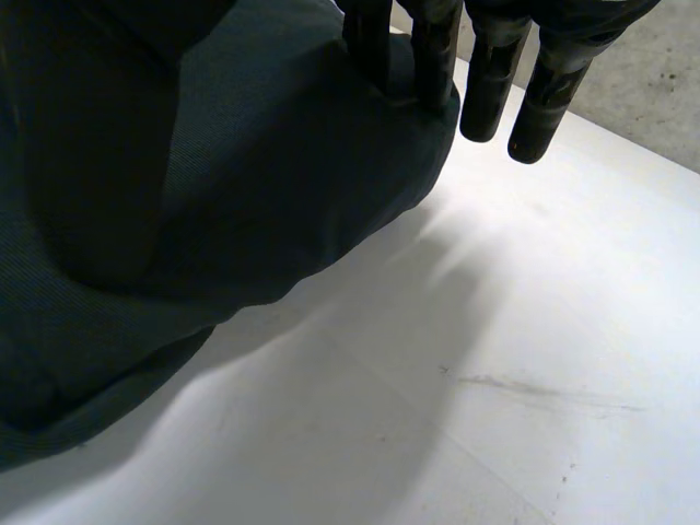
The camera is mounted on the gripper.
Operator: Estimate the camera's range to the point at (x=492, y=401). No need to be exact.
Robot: 6 in
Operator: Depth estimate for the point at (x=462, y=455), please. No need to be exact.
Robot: 6 in
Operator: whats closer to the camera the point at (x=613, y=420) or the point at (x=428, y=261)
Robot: the point at (x=613, y=420)
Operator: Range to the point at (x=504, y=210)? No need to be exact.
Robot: 11 in
